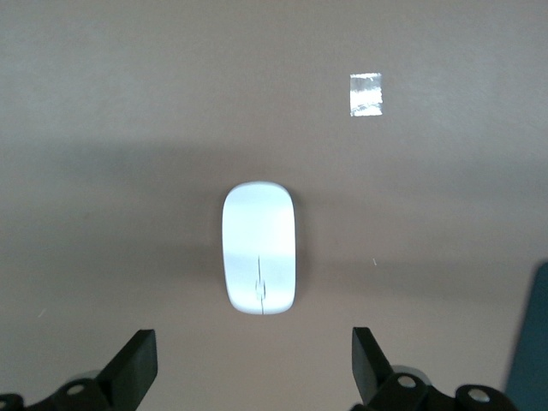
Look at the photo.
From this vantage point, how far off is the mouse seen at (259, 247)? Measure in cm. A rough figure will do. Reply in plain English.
The mouse seen at (259, 247) sits about 27 centimeters away.
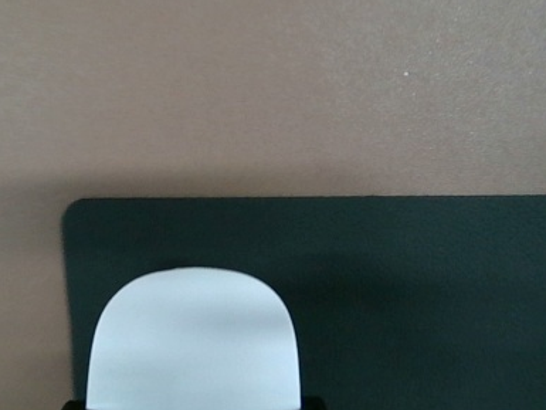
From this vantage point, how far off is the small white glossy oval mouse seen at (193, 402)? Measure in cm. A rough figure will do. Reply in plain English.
The small white glossy oval mouse seen at (193, 402) sits about 14 centimeters away.
